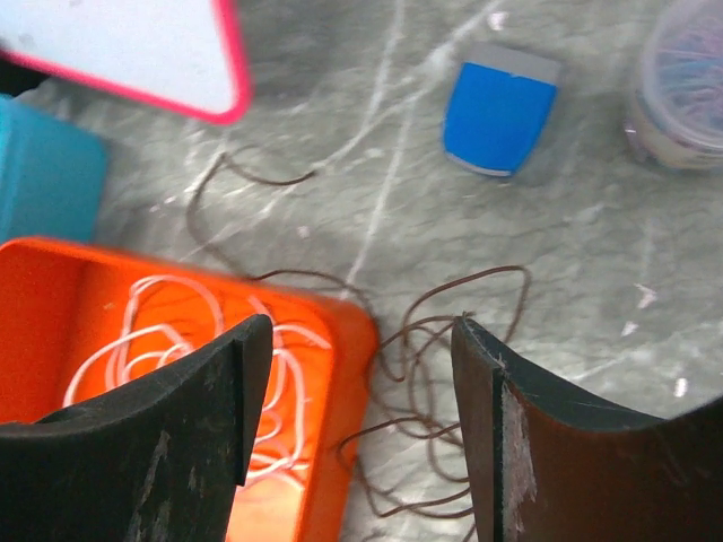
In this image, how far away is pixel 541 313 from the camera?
0.22m

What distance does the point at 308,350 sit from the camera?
0.815ft

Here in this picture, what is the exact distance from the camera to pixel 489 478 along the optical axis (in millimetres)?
97

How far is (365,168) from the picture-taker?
24.9cm

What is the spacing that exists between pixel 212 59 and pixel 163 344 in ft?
0.50

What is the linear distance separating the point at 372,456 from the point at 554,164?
164 millimetres

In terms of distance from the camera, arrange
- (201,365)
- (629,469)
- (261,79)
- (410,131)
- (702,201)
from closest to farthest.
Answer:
1. (629,469)
2. (201,365)
3. (702,201)
4. (410,131)
5. (261,79)

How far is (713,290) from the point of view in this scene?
20.2 cm

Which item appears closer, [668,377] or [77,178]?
[668,377]

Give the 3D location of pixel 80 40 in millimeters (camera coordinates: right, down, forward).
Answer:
(-134, -111, 237)

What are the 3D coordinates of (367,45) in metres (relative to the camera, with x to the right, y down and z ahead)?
(0.003, -0.117, 0.252)

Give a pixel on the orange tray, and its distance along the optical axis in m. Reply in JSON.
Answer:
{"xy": [10, 328], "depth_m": 0.253}

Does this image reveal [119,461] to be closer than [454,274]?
Yes

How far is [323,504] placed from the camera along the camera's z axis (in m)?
0.21

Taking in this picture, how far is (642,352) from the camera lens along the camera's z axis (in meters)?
0.21

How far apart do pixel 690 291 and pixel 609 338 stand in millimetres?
39

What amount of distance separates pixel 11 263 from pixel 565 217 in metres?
0.27

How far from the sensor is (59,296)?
276 mm
